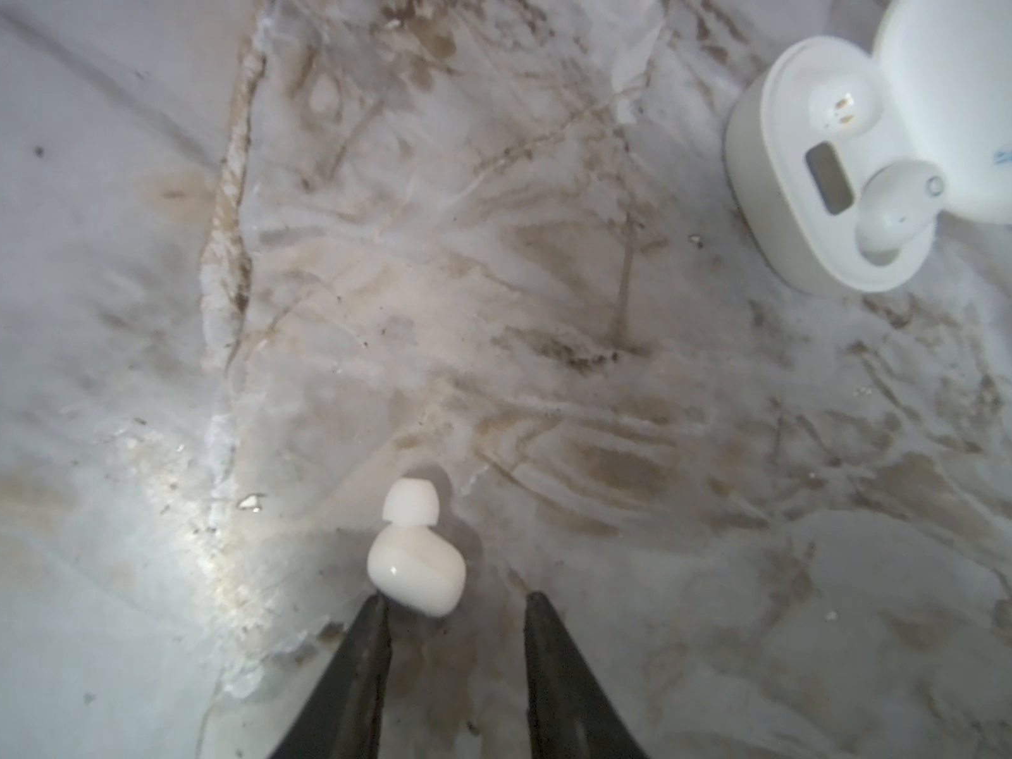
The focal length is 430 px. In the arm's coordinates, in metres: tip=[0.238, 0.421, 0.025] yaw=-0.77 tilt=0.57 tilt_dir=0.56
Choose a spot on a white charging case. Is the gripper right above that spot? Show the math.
White charging case: at (958, 96)
Going straight down, the gripper lands at: (457, 608)
Error right in the image ≈ 0.118 m
Error up in the image ≈ 0.116 m
Image right, in the arm's axes = (cos(yaw), sin(yaw)) = (cos(-0.77), sin(-0.77)) = (0.718, -0.696)
Image up, in the arm's axes = (-sin(yaw), cos(yaw)) = (0.696, 0.718)
Move = error right · image right + error up · image up = 0.118 · (0.718, -0.696) + 0.116 · (0.696, 0.718) = (0.165, 0.001) m
Goal = tip + move = (0.238, 0.421) + (0.165, 0.001) = (0.403, 0.422) m
Length of the move = √(0.165² + 0.001²) = 0.165 m
Lined up (within 0.02 m)? 0.165 ≥ 0.02, so no
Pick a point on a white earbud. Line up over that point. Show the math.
White earbud: at (904, 196)
Going straight down, the gripper lands at: (457, 608)
Error right in the image ≈ 0.099 m
Error up in the image ≈ 0.090 m
Image right, in the arm's axes = (cos(yaw), sin(yaw)) = (cos(-0.77), sin(-0.77)) = (0.718, -0.696)
Image up, in the arm's axes = (-sin(yaw), cos(yaw)) = (0.696, 0.718)
Move = error right · image right + error up · image up = 0.099 · (0.718, -0.696) + 0.090 · (0.696, 0.718) = (0.134, -0.004) m
Goal = tip + move = (0.238, 0.421) + (0.134, -0.004) = (0.372, 0.417) m
Length of the move = √(0.134² + (-0.004)²) = 0.134 m
Lined up before moving (within 0.02 m)? 0.134 ≥ 0.02, so no
